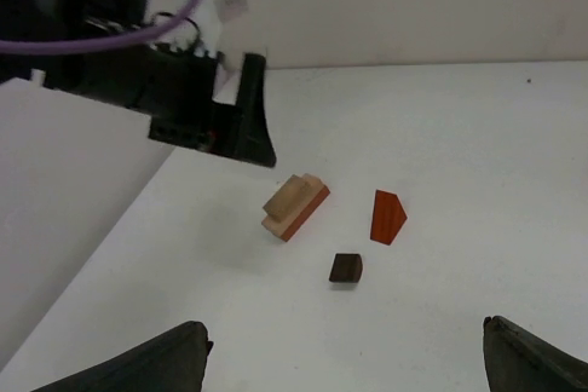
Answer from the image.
| the block at 388,215 lateral side | right |
| TCP to the block at 388,215 along tool axis (m) | 0.306 |
